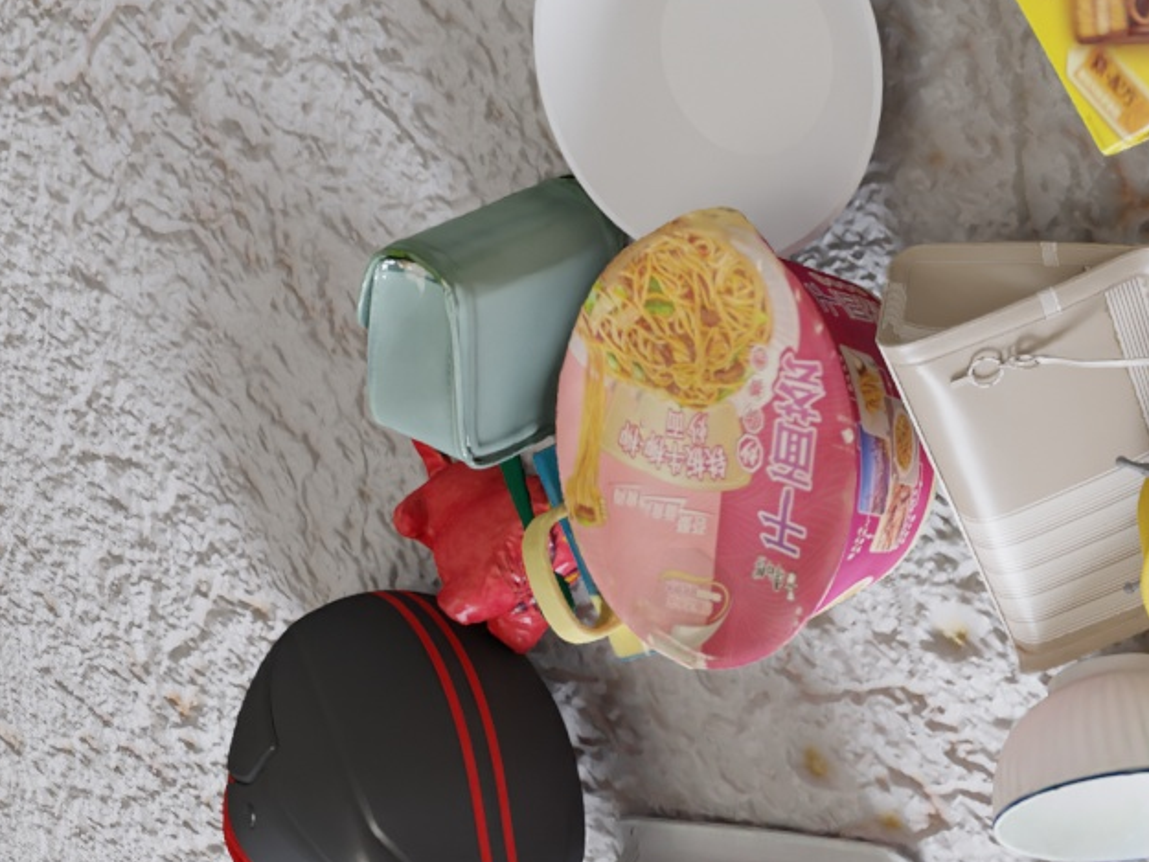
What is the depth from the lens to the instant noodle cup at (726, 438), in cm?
69.6
